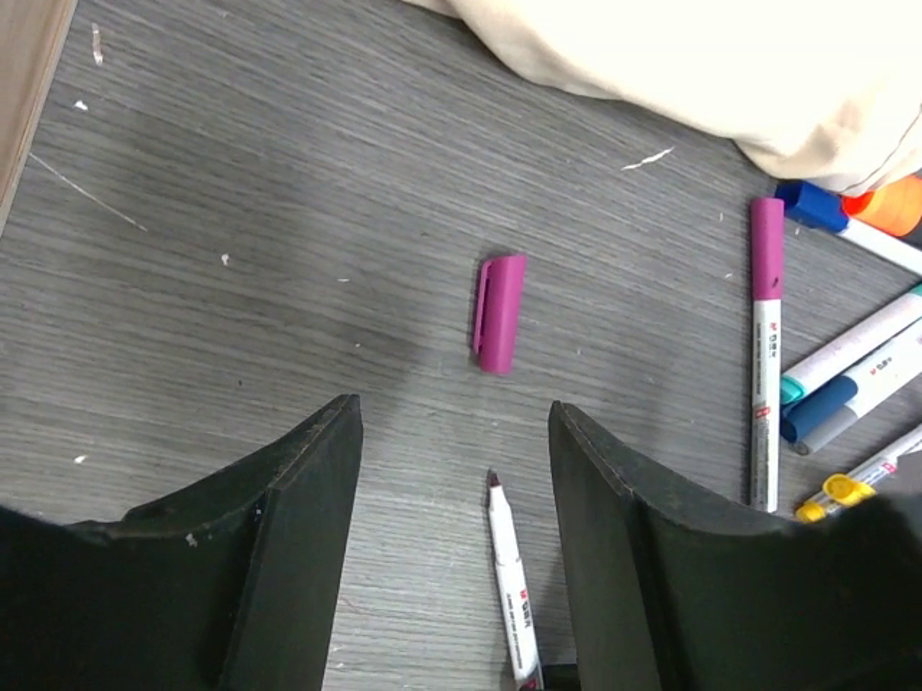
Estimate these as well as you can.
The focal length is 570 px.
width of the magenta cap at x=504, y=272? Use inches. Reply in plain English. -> 0.6 inches wide.
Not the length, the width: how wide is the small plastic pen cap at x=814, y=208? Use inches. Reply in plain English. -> 0.6 inches
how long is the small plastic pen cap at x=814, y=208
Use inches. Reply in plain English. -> It's about 1.3 inches long.
